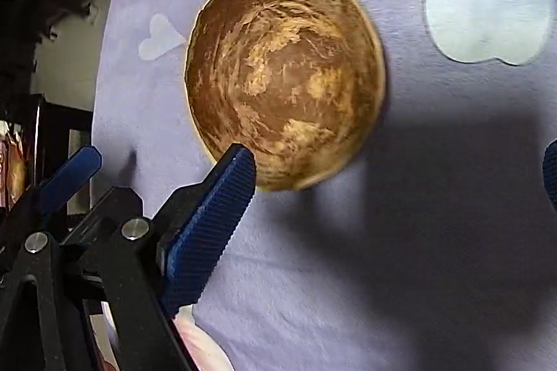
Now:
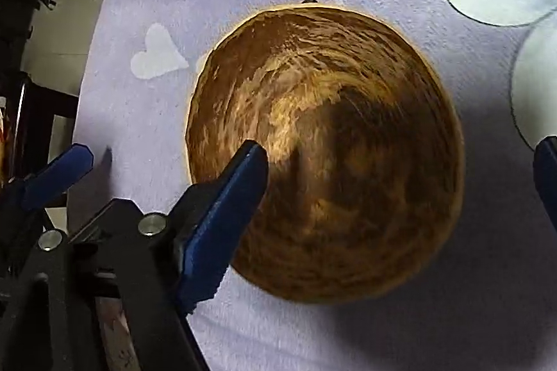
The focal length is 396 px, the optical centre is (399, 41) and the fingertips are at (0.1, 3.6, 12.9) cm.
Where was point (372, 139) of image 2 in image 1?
[325, 67]
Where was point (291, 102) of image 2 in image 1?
[264, 46]
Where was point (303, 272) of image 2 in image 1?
[278, 173]
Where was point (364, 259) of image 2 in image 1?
[323, 158]
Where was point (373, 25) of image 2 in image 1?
out of view
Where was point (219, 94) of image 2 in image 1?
[208, 45]
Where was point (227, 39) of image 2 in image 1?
[210, 1]
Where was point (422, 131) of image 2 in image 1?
[358, 51]
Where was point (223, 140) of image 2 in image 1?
[214, 81]
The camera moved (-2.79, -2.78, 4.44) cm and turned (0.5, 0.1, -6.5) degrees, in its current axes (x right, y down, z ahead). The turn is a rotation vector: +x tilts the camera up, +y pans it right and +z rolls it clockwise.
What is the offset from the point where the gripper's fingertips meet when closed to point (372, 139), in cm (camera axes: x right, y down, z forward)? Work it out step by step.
Same point in image 1: (325, 67)
Lens distortion: small
With the camera's turn undone = (325, 67) rotated by (-0.5, -0.1, 6.5) degrees = (322, 62)
Parallax in y = 62 - 139 = -77 px
Pixels from centre = 62 - 41 = 21 px
Depth = (focal length * move down - pixels from centre * move ahead) / parallax = (396 * (-2.78) - 21 * 4.44) / (-77) = (-1100.88 - 93.24) / (-77) = -1194.12 / (-77) = 15.5 cm
Right of the camera = (x - centre x) * depth / focal length = (372 - 399) * 15.5 / 396 = -1.1 cm
Down from the camera = (y - centre y) * depth / focal length = (139 - 41) * 15.5 / 396 = 3.8 cm
Offset = (right, down, depth) - fingertips = (-1.1, 3.8, 15.5) - (0.1, 3.6, 12.9) = (-1.2, 0.2, 2.6) cm
Between the fingers? no
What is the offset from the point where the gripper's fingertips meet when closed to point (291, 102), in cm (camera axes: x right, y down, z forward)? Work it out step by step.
Same point in image 1: (264, 46)
Lens distortion: small
With the camera's turn undone = (264, 46) rotated by (-0.5, -0.1, 6.5) degrees = (263, 34)
Parallax in y = 34 - 102 = -68 px
Pixels from centre = 34 - 41 = -7 px
Depth = (focal length * move down - pixels from centre * move ahead) / parallax = (396 * (-2.78) - (-7) * 4.44) / (-68) = (-1100.88 - (-31.08)) / (-68) = -1069.8 / (-68) = 15.7 cm
Right of the camera = (x - centre x) * depth / focal length = (291 - 399) * 15.7 / 396 = -4.3 cm
Down from the camera = (y - centre y) * depth / focal length = (102 - 41) * 15.7 / 396 = 2.4 cm
Offset = (right, down, depth) - fingertips = (-4.3, 2.4, 15.7) - (0.1, 3.6, 12.9) = (-4.4, -1.2, 2.8) cm
Between the fingers? no
